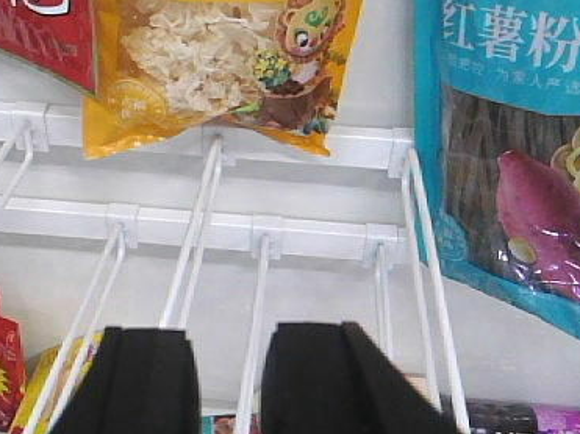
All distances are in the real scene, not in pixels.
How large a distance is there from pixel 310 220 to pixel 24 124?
0.793 feet

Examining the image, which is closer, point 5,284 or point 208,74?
point 208,74

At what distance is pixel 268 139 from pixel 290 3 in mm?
129

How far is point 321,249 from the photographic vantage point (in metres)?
0.641

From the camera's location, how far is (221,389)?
2.640ft

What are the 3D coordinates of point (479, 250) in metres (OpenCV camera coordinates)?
(0.129, 0.023, 0.547)

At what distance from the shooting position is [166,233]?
637mm

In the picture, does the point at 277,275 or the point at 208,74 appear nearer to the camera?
the point at 208,74

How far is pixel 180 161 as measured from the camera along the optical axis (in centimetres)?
61.7

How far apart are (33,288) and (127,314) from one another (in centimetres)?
9.2

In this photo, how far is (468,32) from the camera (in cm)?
46.8

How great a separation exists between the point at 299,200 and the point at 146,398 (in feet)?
1.772

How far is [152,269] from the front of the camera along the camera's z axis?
702mm

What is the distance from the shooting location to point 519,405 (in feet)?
2.607

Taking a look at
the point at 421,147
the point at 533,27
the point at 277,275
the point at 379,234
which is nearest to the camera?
the point at 533,27

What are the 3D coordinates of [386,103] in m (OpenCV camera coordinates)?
(0.071, -0.084, 0.575)

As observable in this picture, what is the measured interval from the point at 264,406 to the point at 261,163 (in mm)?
509

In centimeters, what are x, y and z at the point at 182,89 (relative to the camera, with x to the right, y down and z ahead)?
(-7.0, -8.2, 48.9)

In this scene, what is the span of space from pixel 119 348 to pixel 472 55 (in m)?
0.407

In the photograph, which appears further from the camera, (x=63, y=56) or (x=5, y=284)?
(x=5, y=284)

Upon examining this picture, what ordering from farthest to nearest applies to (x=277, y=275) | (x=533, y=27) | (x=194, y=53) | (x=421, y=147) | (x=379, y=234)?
(x=277, y=275)
(x=379, y=234)
(x=421, y=147)
(x=194, y=53)
(x=533, y=27)

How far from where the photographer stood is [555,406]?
2.616 ft

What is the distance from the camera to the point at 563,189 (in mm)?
478
